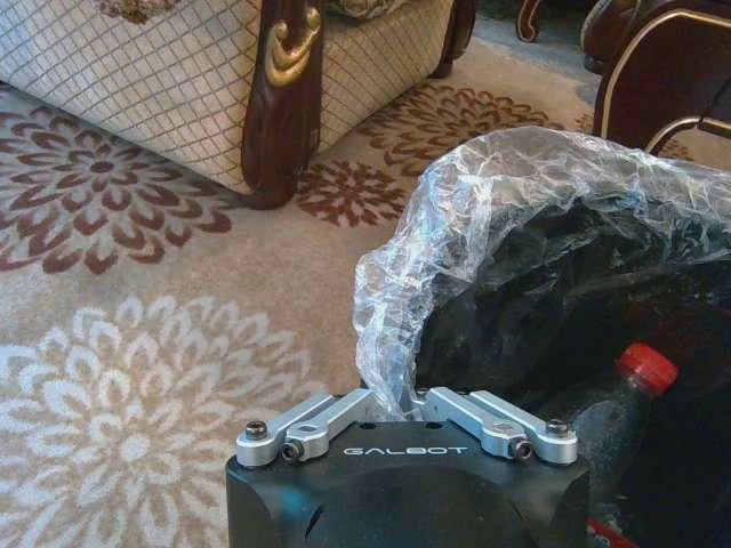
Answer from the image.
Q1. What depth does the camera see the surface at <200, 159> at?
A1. around 713 mm

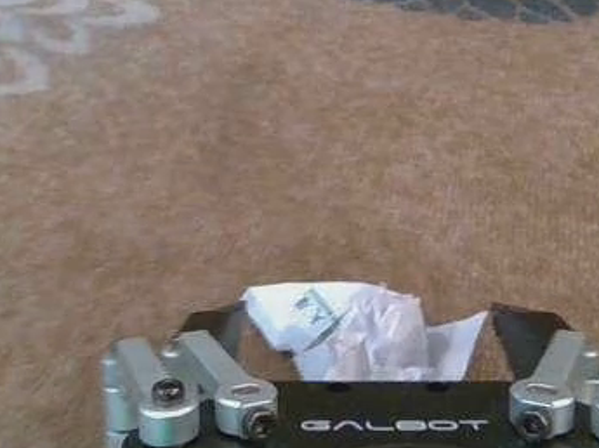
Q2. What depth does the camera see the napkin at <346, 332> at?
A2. around 222 mm

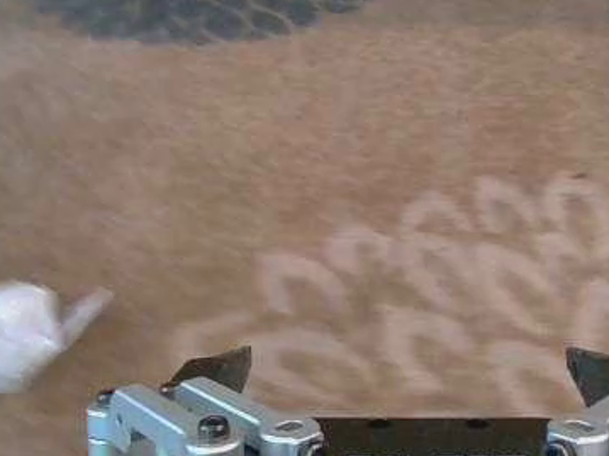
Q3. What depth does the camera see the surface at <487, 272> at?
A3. around 348 mm

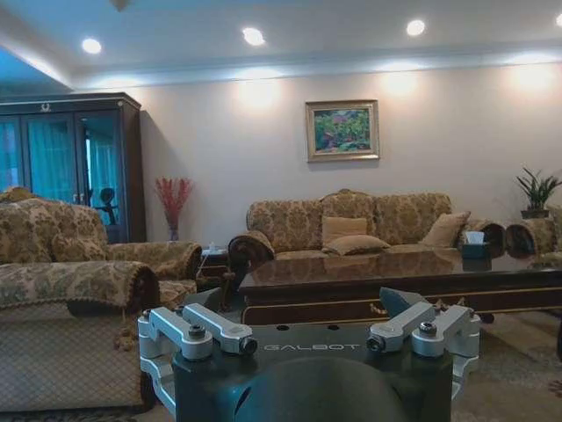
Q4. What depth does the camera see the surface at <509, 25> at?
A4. around 3455 mm

